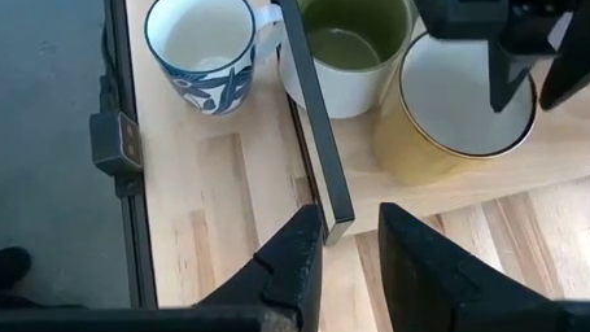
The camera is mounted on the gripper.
The Euclidean distance from the spot at pixel x=519, y=254 to the olive mug at x=346, y=35 measures 0.267 meters.
The Euclidean distance from the spot at pixel x=336, y=7 to the spot at pixel x=476, y=219 measures 0.242 meters.
The Euclidean distance from the spot at pixel x=340, y=226 to the spot at pixel x=236, y=222 measures 0.185 meters.
The Euclidean distance from the spot at pixel x=68, y=158 to the spot at pixel x=365, y=208 measures 1.165 meters.
Behind the spot at pixel x=365, y=208, at a greater camera distance, sits the spot at pixel x=68, y=158, by 0.908 meters.
Measured from the camera, the olive mug at x=346, y=35 is 0.387 meters away.
The depth of the spot at pixel x=340, y=226 is 0.230 meters.
